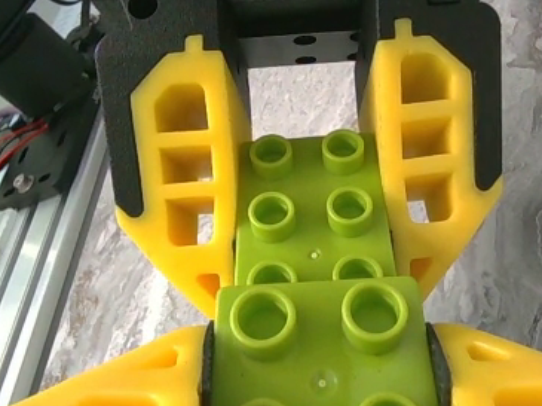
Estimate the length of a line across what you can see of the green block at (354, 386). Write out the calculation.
Physical size: about 2.9 cm
Endpoints: (213, 386), (434, 386)
Size in the image = 434 - 213 = 221 px
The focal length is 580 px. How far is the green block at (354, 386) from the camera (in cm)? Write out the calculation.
Depth = focal length * physical size / size in the image = 580 * 2.9 / 221 = 7.6 cm
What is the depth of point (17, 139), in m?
0.426
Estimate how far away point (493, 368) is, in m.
0.075
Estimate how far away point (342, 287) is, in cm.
8.6
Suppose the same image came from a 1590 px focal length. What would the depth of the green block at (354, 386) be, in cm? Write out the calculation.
Depth = focal length * physical size / size in the image = 1590 * 2.9 / 221 = 20.9 cm
